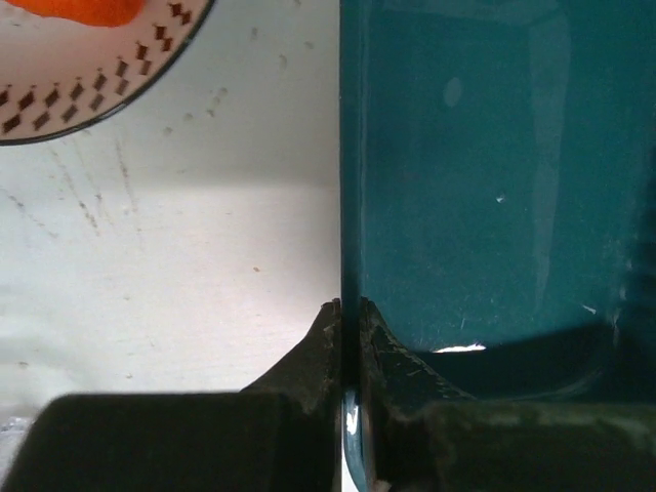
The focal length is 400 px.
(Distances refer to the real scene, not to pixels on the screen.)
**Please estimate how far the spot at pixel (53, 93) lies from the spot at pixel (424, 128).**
Approximately 15.1 cm

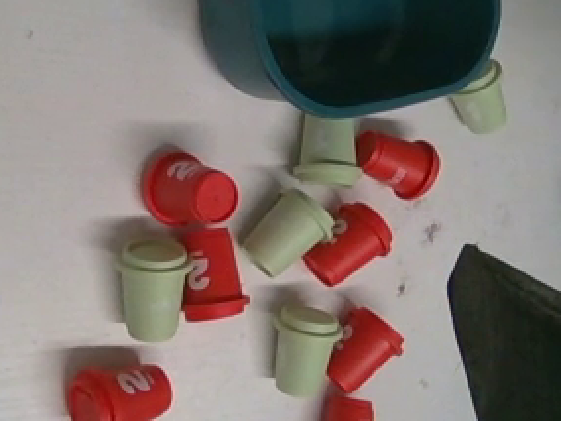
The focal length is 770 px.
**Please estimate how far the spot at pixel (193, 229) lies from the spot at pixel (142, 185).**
Approximately 3.5 cm

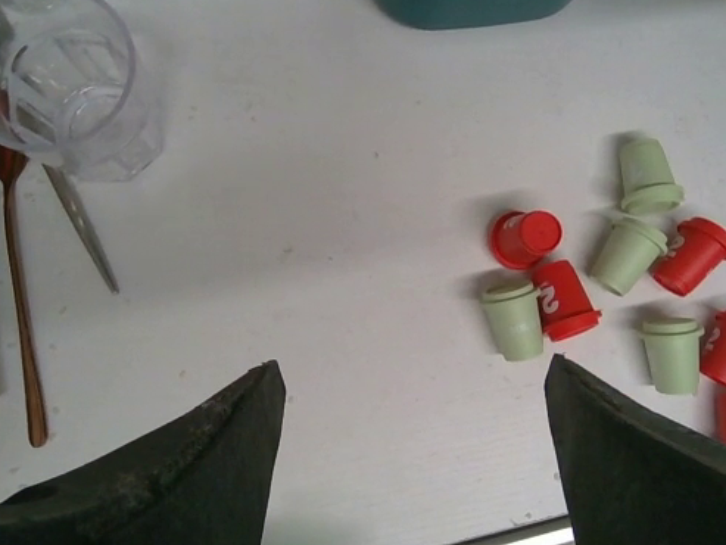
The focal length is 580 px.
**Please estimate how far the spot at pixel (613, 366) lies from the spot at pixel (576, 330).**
Approximately 5.3 cm

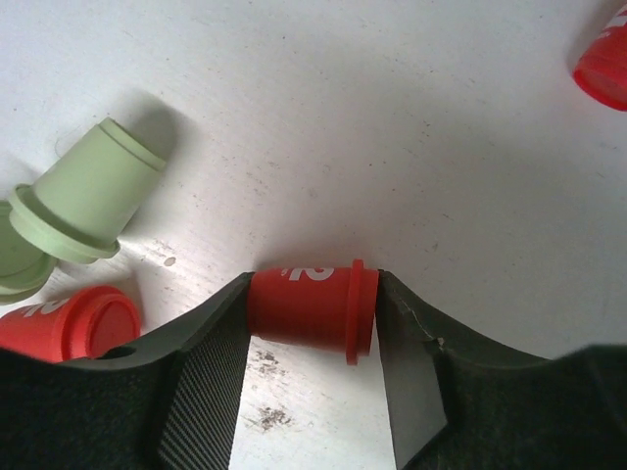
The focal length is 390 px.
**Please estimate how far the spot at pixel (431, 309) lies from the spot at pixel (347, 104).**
Approximately 7.9 cm

